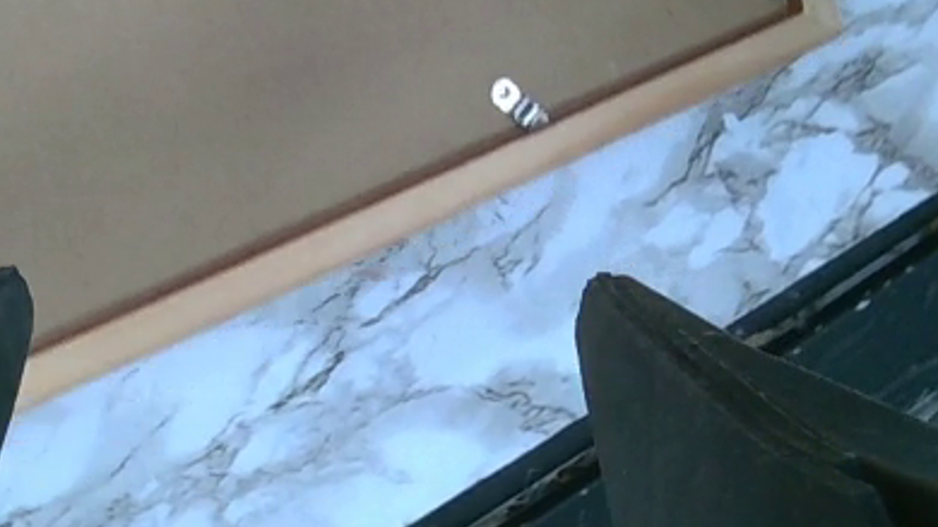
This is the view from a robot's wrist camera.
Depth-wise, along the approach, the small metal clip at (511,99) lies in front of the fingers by 143 millimetres.
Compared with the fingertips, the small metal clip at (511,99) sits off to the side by 61 millimetres to the right.
